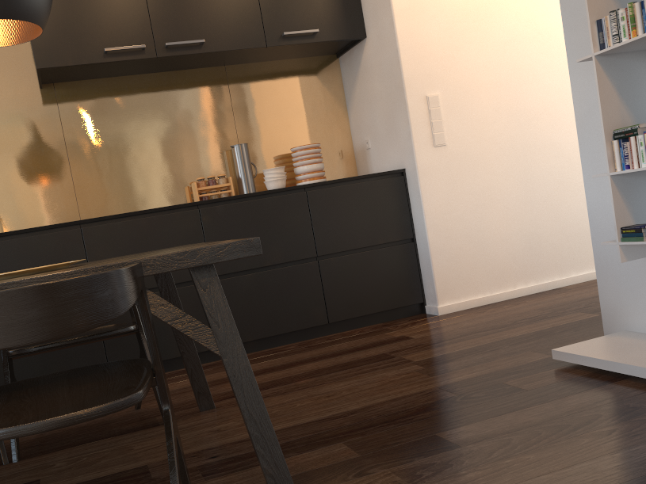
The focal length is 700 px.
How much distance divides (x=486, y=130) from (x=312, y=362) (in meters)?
1.84

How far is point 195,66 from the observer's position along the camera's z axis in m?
4.46

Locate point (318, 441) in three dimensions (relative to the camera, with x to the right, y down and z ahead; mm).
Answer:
(-15, 634, 2195)

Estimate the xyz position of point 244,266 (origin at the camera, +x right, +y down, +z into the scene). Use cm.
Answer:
(-44, 14, 390)

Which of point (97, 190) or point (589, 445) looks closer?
point (589, 445)

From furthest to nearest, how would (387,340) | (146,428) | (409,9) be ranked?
(409,9)
(387,340)
(146,428)

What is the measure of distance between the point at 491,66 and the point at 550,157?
677 mm

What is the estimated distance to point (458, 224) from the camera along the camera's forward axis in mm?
4204

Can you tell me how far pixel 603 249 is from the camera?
2.82 meters

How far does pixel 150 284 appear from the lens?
3716 millimetres

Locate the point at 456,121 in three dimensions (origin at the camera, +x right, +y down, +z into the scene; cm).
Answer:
(78, -71, 421)

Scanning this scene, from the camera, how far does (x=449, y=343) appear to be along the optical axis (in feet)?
10.9

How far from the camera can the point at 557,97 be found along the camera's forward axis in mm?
4456

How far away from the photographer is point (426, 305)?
14.0 ft

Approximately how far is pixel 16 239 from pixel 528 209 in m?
2.95

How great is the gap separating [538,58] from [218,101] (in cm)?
201

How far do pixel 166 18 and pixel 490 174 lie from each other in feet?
6.87

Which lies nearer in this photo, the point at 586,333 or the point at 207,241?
the point at 586,333

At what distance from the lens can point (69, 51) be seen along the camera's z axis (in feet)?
12.5

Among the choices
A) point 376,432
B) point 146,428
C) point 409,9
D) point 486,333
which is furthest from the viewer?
point 409,9

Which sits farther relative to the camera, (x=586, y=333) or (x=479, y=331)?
(x=479, y=331)

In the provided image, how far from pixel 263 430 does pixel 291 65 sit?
3.39 meters

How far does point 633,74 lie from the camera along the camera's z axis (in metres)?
2.45
